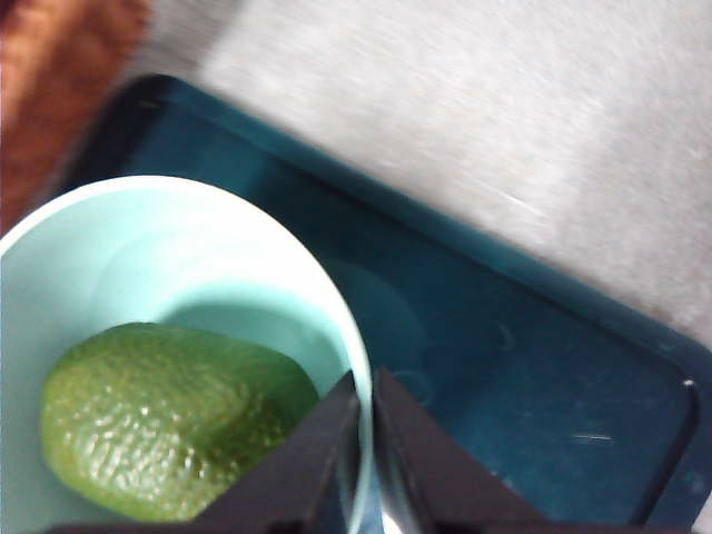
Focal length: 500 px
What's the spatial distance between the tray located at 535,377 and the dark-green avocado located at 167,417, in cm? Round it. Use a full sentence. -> The 3D distance between the tray located at 535,377 and the dark-green avocado located at 167,417 comes to 12 cm.
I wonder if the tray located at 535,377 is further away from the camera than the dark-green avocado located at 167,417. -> Yep
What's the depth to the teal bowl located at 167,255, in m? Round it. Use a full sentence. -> The z-distance from the camera to the teal bowl located at 167,255 is 0.15 m.
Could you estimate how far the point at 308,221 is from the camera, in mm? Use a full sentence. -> Looking through the camera, the point at 308,221 is about 198 mm away.
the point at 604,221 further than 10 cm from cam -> Yep
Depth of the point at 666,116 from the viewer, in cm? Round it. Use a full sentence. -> From the lens, the point at 666,116 is about 18 cm away.
